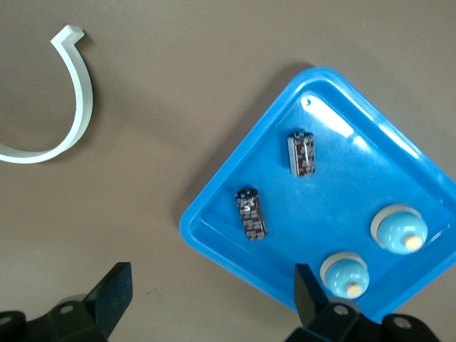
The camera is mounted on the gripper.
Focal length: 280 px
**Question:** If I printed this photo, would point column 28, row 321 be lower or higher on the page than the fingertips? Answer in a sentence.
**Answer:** Point column 28, row 321 is lower in the photo.

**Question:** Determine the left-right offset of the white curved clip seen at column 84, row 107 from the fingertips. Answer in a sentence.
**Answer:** I need to move sideways to line up with the white curved clip seen at column 84, row 107, and the move is 147 mm left.

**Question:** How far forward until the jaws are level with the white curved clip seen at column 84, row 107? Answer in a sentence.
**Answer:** The approach-axis offset between the TCP and the white curved clip seen at column 84, row 107 is 142 mm.

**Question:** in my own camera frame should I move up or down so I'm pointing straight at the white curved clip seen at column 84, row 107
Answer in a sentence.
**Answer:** In image space, the end effector points at the white curved clip seen at column 84, row 107 after moving up.

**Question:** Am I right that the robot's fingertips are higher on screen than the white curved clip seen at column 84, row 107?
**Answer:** No.

